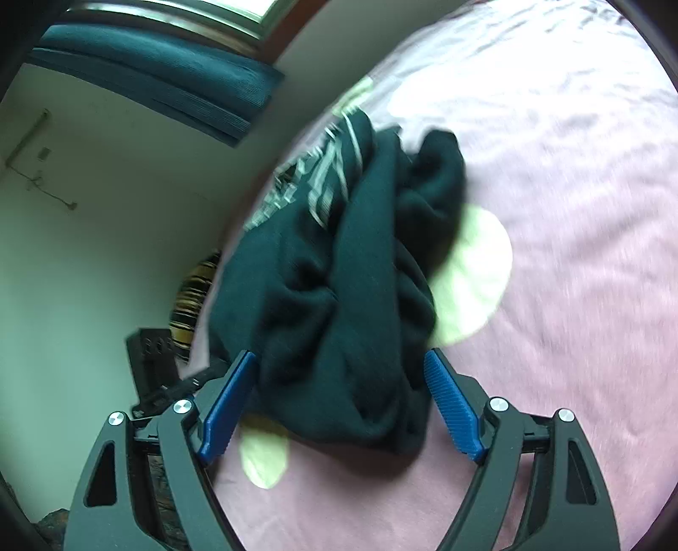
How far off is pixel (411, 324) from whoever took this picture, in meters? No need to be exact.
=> 0.13 m
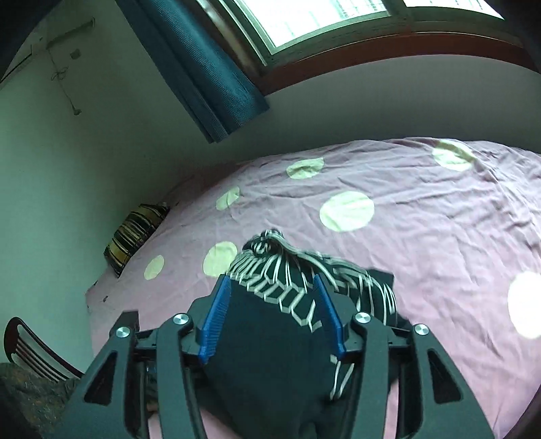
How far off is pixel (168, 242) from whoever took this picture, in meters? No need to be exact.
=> 0.68 m
